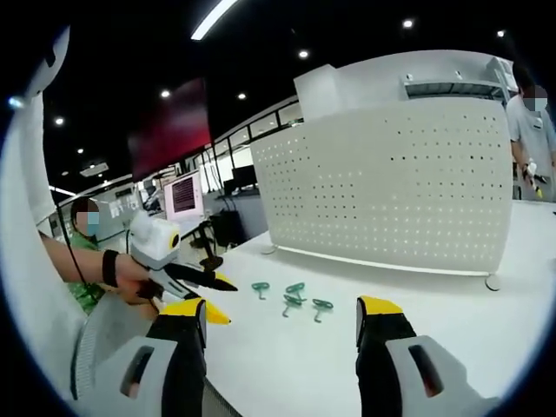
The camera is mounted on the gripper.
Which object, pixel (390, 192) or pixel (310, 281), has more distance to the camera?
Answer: pixel (310, 281)
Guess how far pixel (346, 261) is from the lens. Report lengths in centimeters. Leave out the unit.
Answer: 46.2
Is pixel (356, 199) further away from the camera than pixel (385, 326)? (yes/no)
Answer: Yes.
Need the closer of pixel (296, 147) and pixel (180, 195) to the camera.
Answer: pixel (296, 147)
